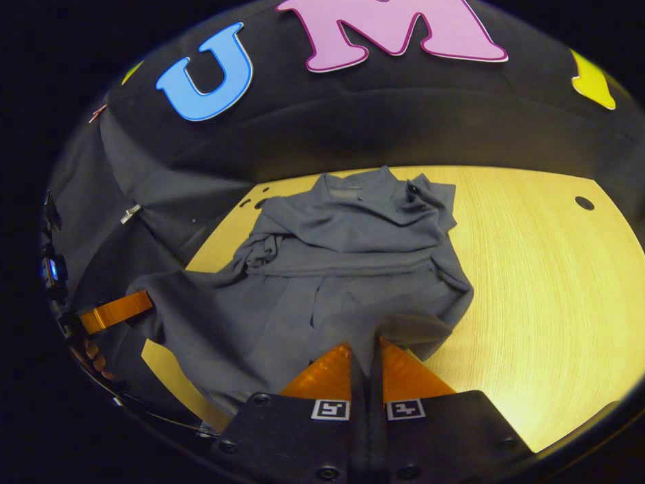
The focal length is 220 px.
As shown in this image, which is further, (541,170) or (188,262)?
(188,262)

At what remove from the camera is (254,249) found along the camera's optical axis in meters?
0.408

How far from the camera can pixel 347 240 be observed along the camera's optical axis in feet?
1.215

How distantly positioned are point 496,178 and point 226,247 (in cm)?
72.2

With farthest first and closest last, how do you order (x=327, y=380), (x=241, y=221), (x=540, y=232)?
1. (x=241, y=221)
2. (x=540, y=232)
3. (x=327, y=380)

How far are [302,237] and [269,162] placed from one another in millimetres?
381

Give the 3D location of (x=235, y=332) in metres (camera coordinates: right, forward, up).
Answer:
(-0.148, 0.308, -0.161)

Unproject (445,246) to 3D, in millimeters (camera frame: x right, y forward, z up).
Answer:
(176, 280, -7)

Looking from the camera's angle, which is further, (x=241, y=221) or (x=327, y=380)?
(x=241, y=221)

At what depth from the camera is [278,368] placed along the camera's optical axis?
24.5 cm

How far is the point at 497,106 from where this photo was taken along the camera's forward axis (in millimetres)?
242

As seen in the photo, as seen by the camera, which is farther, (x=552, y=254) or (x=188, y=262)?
(x=188, y=262)

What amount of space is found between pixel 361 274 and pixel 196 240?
98.9cm

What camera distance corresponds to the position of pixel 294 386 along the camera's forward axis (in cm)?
8.4

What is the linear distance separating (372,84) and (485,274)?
43.3 cm

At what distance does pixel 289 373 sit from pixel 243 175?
0.706 metres

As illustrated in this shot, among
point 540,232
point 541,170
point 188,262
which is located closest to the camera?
point 540,232

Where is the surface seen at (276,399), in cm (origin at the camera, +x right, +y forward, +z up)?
(-2.3, 6.6, -7.0)

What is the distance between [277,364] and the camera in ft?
0.820

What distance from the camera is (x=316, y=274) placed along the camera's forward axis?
0.343 meters

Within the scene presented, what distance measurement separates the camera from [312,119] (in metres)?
0.435

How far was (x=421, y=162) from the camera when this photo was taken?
1.575 feet

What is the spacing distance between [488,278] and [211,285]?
19.05 inches
